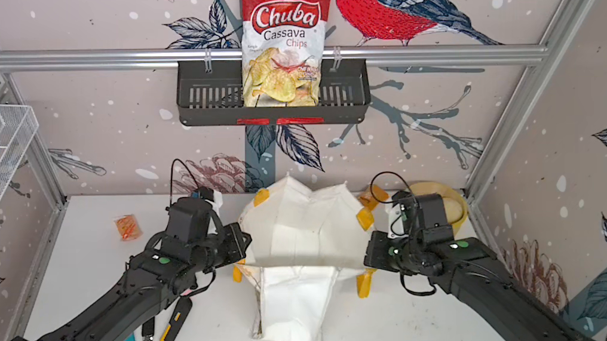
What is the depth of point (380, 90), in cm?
105.3
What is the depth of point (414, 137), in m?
1.171
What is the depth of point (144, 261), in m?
0.631
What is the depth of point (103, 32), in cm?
93.5
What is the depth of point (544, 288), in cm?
99.0
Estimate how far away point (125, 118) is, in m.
1.104
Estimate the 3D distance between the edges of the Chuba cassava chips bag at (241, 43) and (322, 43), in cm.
16.4
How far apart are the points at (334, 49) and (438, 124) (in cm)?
39.8
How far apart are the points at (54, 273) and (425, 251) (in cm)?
85.7
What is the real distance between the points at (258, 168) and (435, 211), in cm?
63.5
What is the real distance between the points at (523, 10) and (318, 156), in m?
0.543
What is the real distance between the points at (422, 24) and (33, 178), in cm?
103.1
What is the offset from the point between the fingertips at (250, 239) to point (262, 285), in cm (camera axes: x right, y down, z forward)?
2.0, 8.2, -7.3
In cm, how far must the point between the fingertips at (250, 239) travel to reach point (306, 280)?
14.0
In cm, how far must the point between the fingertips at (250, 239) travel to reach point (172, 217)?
23.6
